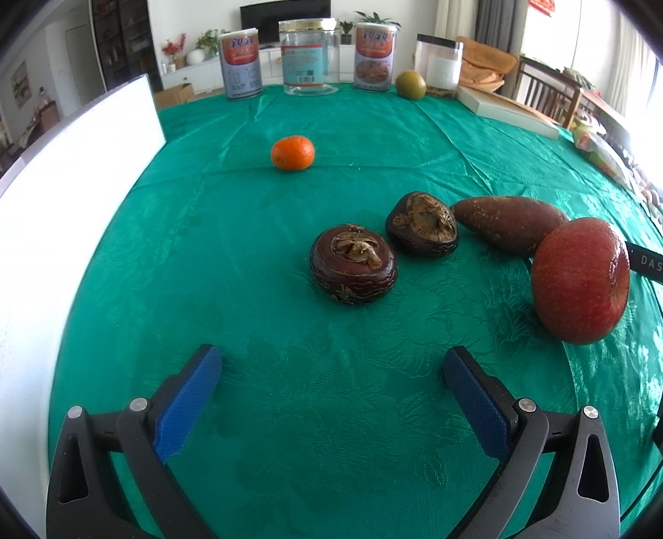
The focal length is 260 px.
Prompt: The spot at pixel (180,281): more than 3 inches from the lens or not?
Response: Yes.

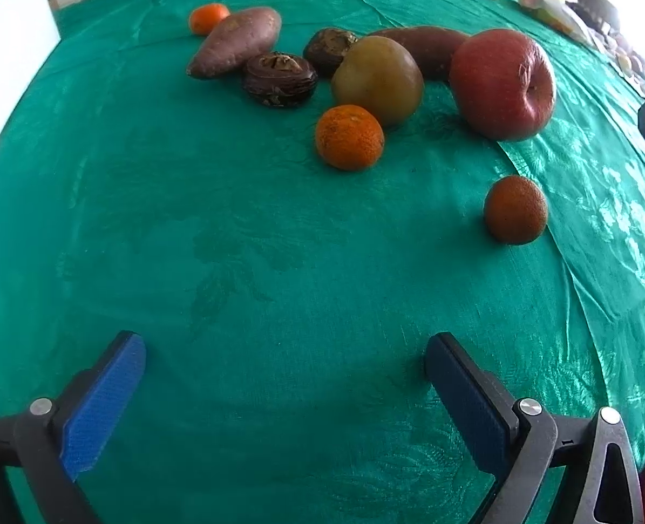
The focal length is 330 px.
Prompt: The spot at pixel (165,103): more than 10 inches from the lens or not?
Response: No.

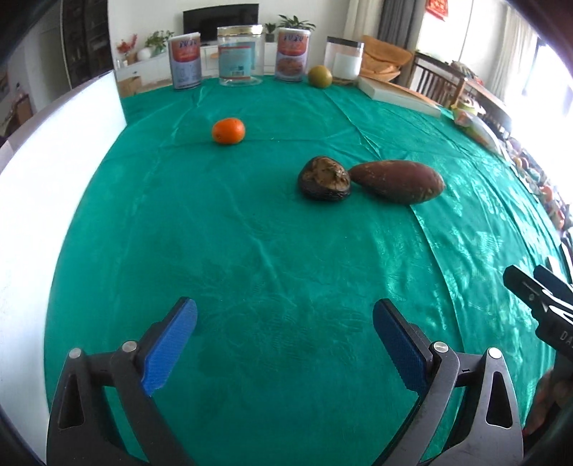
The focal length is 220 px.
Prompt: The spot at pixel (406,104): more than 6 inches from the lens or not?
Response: Yes.

